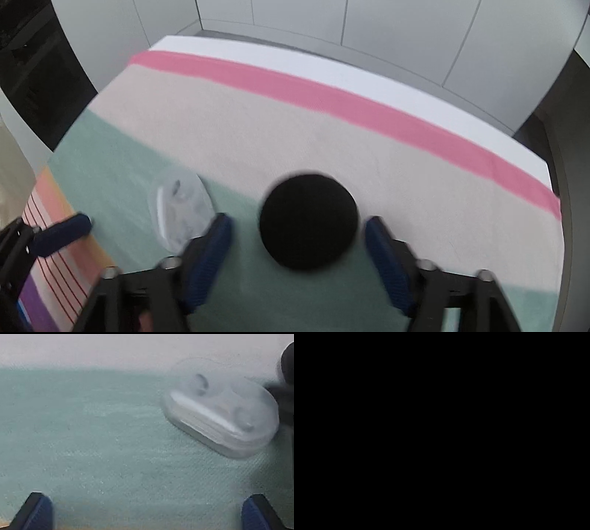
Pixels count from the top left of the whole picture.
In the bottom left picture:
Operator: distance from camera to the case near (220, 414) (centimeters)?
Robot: 15.0 cm.
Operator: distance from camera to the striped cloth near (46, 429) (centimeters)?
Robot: 14.2 cm.
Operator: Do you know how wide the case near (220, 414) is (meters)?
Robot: 0.058 m.
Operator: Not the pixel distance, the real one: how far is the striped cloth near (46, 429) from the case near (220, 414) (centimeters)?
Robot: 8.4 cm.
